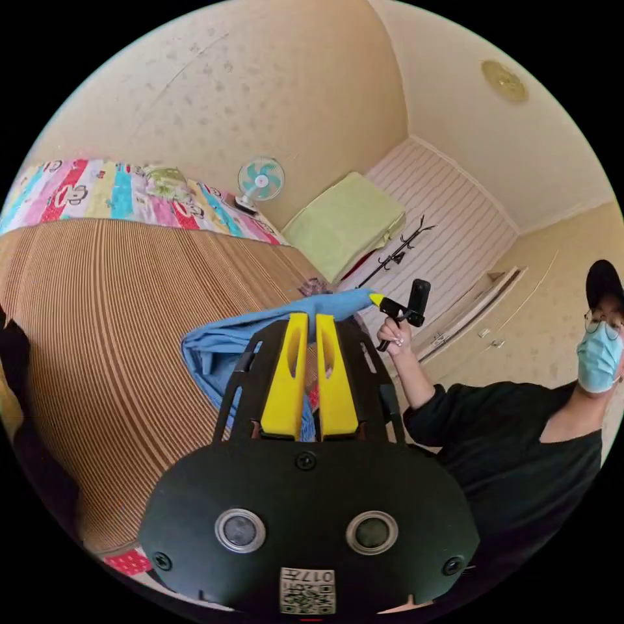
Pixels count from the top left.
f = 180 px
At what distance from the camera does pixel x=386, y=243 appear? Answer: 221 cm
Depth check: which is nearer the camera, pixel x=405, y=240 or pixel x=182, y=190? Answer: Pixel x=182, y=190
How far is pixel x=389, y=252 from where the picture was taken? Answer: 222 cm
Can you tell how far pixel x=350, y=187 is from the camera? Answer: 185 cm
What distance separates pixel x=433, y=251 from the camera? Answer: 204 cm
